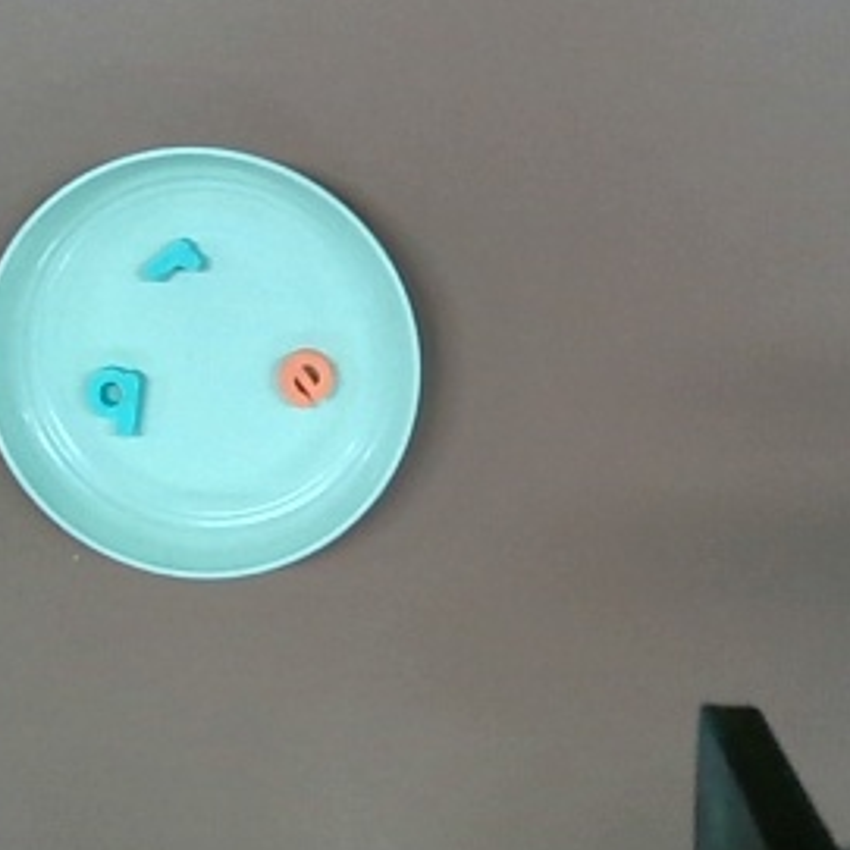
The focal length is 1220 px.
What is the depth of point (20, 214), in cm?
55.8
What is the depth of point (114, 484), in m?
0.572
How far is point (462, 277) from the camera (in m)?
0.562
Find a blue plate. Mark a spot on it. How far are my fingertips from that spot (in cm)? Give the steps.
Where the fingertips would meet: pixel (351, 732), depth ≈ 16.4 cm
Blue plate: pixel (155, 302), depth ≈ 56.0 cm
Ahead = object depth - fingertip depth = 56.0 - 16.4 = 39.6 cm
Right of the fingertips ≈ -11.6 cm
Down from the fingertips ≈ -5.4 cm
Straight-line distance = √(ahead² + right² + down²) = √(39.6² + (-11.6)² + (-5.4)²) = 41.6 cm
